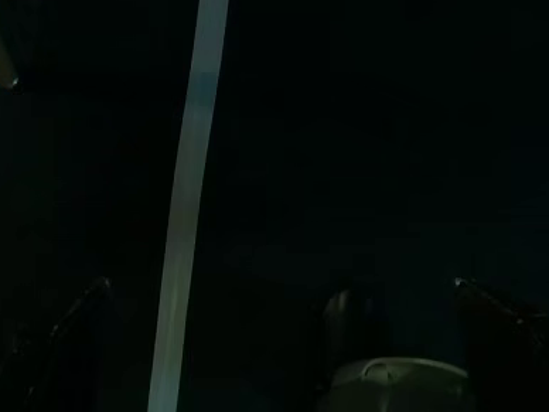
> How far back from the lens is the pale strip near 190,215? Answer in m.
0.595
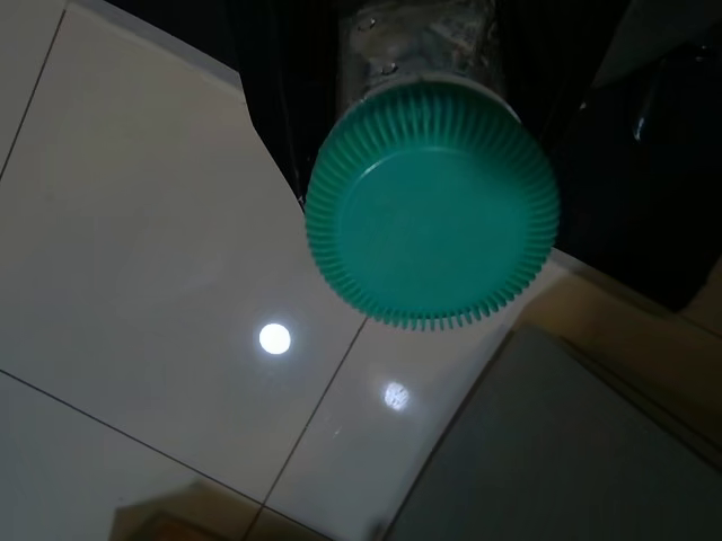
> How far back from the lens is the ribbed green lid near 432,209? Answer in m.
0.062
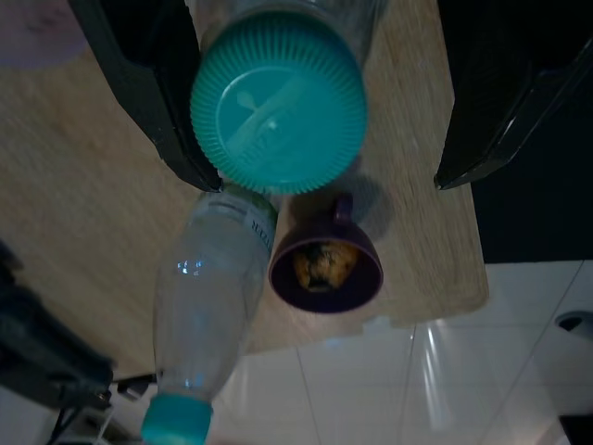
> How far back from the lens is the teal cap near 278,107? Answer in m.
0.074
